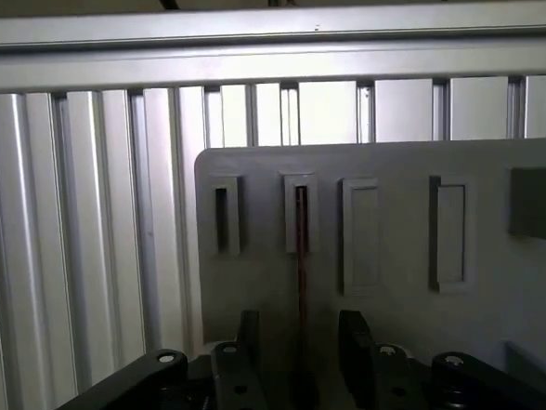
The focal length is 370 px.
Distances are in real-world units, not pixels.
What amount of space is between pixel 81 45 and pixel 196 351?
17.2 cm

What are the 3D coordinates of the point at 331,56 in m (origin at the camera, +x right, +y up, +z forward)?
(0.030, 0.076, 0.188)

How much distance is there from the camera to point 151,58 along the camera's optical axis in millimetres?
189

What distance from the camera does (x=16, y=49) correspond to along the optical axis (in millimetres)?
186

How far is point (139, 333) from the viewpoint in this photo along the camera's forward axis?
0.199 metres

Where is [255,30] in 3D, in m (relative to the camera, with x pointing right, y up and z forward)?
(-0.009, 0.088, 0.186)

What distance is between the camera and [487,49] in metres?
0.189

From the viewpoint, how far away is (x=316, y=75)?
0.189 m

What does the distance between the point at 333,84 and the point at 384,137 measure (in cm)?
3.8

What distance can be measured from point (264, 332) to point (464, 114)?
15.4 cm

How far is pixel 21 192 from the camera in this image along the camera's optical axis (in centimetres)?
19.2

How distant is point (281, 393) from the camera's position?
0.193 m

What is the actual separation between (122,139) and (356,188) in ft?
0.401

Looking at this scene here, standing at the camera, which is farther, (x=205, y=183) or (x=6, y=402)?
(x=6, y=402)

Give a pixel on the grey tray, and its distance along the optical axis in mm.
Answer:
(493,319), 192 mm

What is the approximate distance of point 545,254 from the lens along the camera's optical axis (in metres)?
0.189
